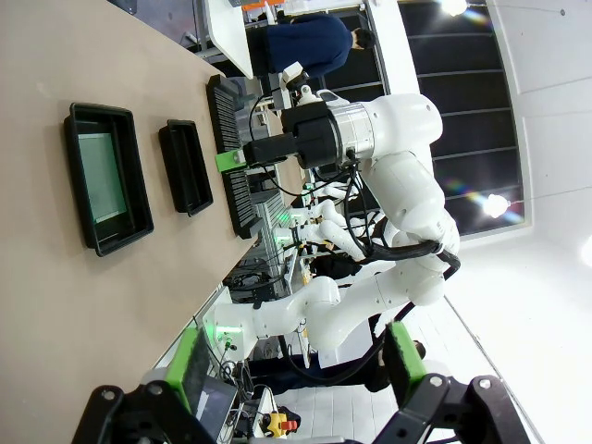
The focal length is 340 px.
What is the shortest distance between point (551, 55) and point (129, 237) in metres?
4.860

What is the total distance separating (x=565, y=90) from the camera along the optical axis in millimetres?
2927

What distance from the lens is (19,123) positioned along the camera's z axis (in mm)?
257

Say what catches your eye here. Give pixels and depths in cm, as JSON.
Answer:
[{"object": "flat green BCB", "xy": [100, 181], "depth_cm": 40.0}, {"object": "long black slotted rack", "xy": [228, 121], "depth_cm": 99.0}]

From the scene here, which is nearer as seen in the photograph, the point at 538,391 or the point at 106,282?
the point at 106,282

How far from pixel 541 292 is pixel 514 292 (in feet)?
1.167

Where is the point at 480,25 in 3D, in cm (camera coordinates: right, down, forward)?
(291.6, -318.1, 401.8)

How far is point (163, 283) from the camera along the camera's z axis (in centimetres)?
53.0

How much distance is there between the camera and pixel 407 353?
0.386 feet

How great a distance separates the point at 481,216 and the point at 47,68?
222.92 inches

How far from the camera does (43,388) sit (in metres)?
0.238

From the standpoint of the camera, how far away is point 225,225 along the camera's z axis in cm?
88.3

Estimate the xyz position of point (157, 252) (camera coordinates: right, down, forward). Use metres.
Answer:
(-0.233, 0.042, 0.529)

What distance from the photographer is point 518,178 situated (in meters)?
4.583

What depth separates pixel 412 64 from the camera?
14.449 feet

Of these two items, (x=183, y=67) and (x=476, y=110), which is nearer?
(x=183, y=67)

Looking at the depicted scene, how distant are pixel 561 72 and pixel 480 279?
297.8 centimetres
